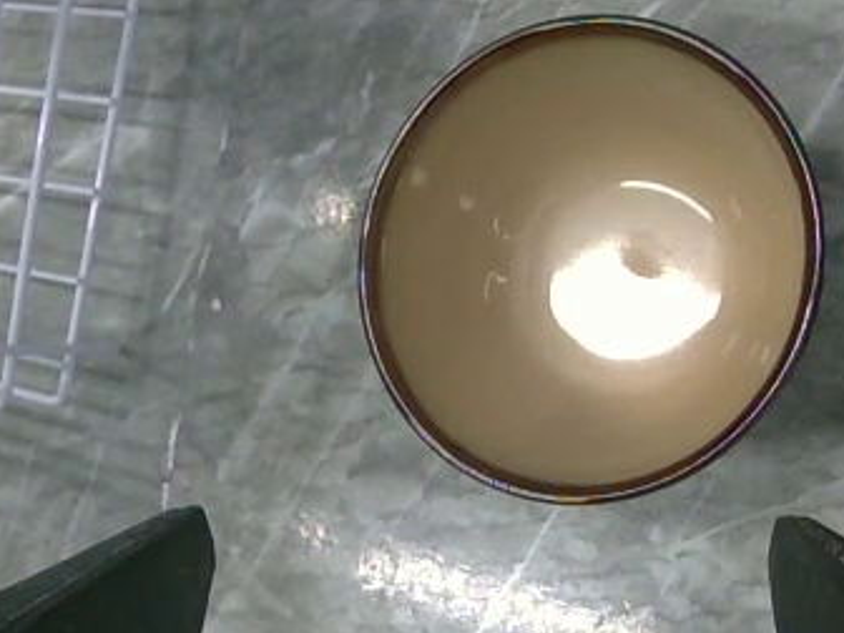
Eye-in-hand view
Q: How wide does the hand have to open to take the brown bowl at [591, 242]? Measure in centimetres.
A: About 11.1 cm
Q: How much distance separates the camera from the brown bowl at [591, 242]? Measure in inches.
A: About 10.8 in
